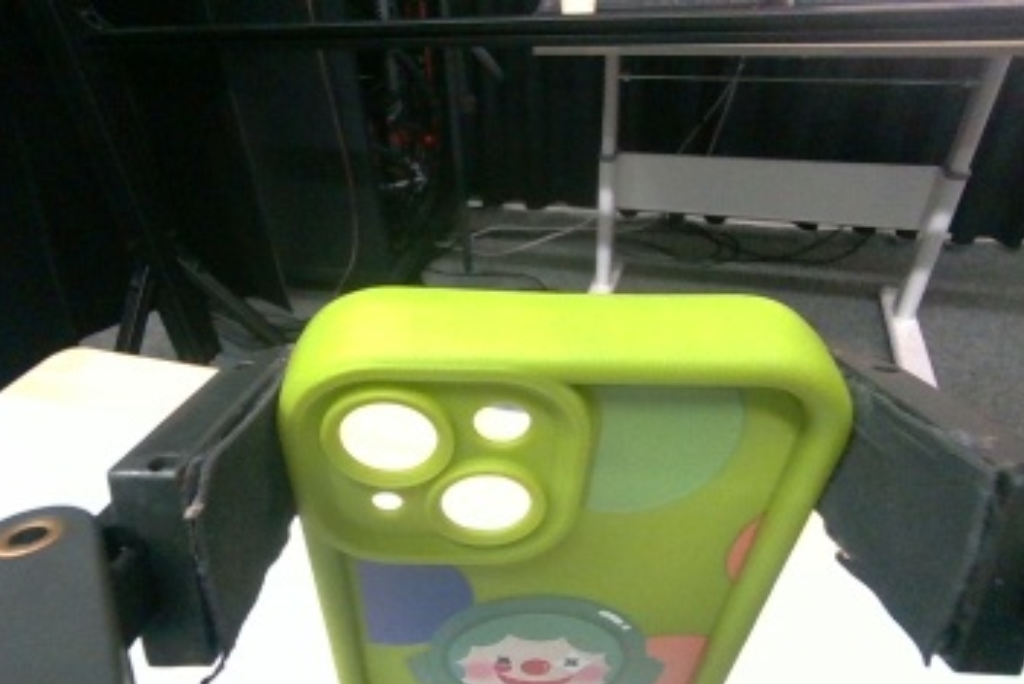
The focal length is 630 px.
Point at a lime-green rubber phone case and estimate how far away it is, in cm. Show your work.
Pixel: (562, 449)
Edges: (298, 493), (818, 493)
Size in the image = 818 − 298 = 520 px
True size ≈ 6.9 cm
Depth = focal length × true size ÷ size in the image = 630 × 6.9 ÷ 520 = 8.4 cm
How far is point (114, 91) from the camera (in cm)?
128.7
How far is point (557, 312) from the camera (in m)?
0.079
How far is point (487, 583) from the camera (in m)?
0.094
